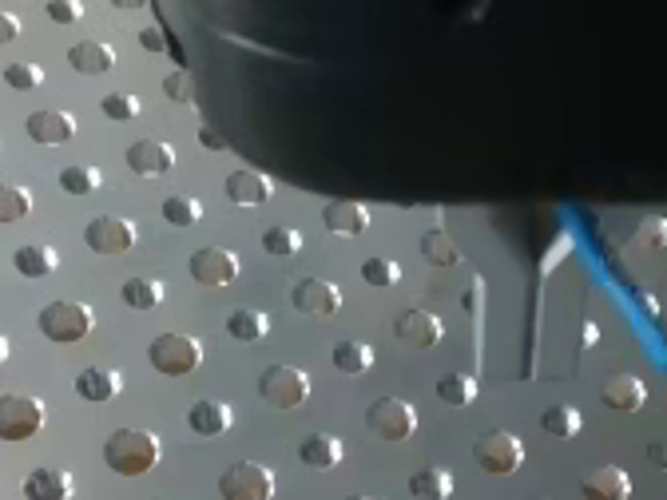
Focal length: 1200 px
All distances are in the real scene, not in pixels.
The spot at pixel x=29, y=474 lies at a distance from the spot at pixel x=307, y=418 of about 0.047 m.
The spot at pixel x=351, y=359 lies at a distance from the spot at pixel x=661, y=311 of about 0.063 m.
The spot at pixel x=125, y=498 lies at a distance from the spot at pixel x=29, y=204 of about 0.063 m.
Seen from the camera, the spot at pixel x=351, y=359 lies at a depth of 0.224 m.
